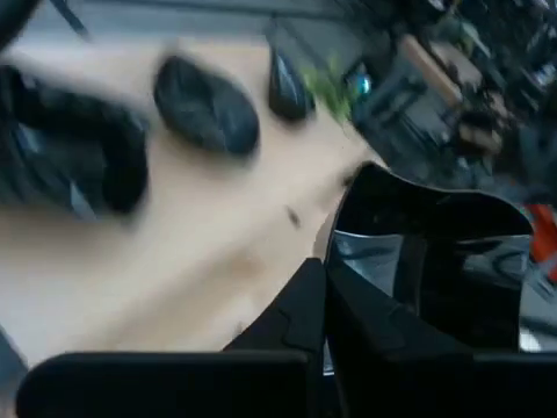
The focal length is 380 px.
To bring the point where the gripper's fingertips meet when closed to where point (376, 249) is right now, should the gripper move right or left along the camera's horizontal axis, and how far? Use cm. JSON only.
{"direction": "right", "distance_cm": 2.0}

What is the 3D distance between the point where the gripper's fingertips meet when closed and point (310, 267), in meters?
0.01

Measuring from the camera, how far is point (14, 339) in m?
0.16

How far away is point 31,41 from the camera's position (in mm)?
250

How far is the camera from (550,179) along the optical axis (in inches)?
14.49

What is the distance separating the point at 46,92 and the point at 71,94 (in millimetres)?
12

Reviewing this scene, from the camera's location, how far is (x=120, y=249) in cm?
21.0

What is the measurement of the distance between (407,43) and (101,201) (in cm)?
195.9

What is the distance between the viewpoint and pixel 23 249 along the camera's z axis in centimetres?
18.2

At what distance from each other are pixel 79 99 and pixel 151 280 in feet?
0.35

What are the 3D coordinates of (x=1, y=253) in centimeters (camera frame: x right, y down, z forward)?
(-12.8, 2.1, 17.6)

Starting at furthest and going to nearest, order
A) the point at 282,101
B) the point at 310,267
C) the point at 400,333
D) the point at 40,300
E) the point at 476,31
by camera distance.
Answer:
1. the point at 476,31
2. the point at 282,101
3. the point at 40,300
4. the point at 310,267
5. the point at 400,333

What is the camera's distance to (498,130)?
1.296 feet

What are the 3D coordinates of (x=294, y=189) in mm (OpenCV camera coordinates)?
(14, -17, 331)

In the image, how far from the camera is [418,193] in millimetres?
128

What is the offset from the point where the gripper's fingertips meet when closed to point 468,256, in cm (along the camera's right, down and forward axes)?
(5.2, -0.4, 1.9)

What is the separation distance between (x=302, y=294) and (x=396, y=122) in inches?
119.67

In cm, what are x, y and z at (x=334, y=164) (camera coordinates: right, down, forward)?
(6.0, -4.7, 39.7)

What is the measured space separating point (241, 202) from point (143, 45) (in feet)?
0.53

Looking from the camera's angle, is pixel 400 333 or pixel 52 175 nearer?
pixel 400 333

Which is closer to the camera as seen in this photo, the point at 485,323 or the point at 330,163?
the point at 485,323

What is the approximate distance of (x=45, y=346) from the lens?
16.6 cm

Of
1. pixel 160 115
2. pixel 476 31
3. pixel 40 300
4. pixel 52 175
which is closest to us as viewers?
pixel 40 300

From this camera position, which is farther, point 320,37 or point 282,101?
point 320,37

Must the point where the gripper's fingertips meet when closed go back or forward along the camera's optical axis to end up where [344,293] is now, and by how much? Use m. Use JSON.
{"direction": "back", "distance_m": 0.028}

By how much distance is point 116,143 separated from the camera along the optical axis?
0.21 meters

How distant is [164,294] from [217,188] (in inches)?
3.69
